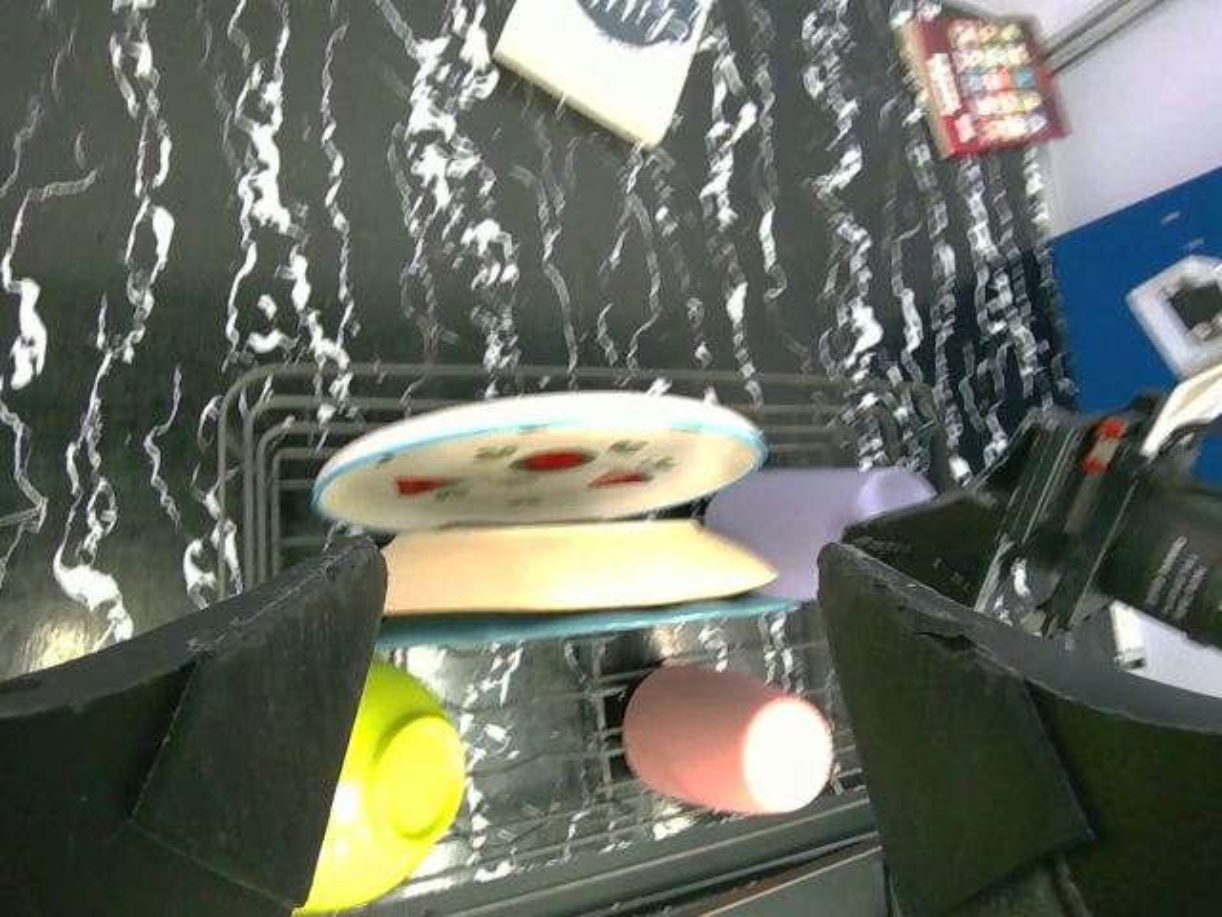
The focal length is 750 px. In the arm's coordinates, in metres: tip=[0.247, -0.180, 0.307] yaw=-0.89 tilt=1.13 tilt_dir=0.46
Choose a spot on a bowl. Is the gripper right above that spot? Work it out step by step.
Bowl: at (396, 801)
Going straight down, the gripper lands at: (464, 586)
Offset right in the image ~ -0.005 m
Offset up in the image ~ -0.082 m
Image right, in the arm's axes = (cos(yaw), sin(yaw)) = (cos(-0.89), sin(-0.89)) = (0.629, -0.777)
Image up, in the arm's axes = (-sin(yaw), cos(yaw)) = (0.777, 0.629)
Move = offset right * image right + offset up * image up = -0.005 * (0.629, -0.777) + (-0.082) * (0.777, 0.629) = (-0.067, -0.048) m
New position = tip + move = (0.247, -0.180) + (-0.067, -0.048) = (0.180, -0.228) m
Distance to move = sqrt((-0.067)**2 + (-0.048)**2) = 0.082 m
Lined up (within 0.02 m)? 0.082 >= 0.02, so no
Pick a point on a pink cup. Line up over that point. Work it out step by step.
Pink cup: at (715, 740)
Going straight down, the gripper lands at: (464, 586)
Offset right in the image ~ 0.146 m
Offset up in the image ~ -0.066 m
Image right, in the arm's axes = (cos(yaw), sin(yaw)) = (cos(-0.89), sin(-0.89)) = (0.629, -0.777)
Image up, in the arm's axes = (-sin(yaw), cos(yaw)) = (0.777, 0.629)
Move = offset right * image right + offset up * image up = 0.146 * (0.629, -0.777) + (-0.066) * (0.777, 0.629) = (0.041, -0.155) m
New position = tip + move = (0.247, -0.180) + (0.041, -0.155) = (0.288, -0.335) m
Distance to move = sqrt(0.041**2 + (-0.155)**2) = 0.160 m
Lined up before moving (within 0.02 m)? 0.160 >= 0.02, so no
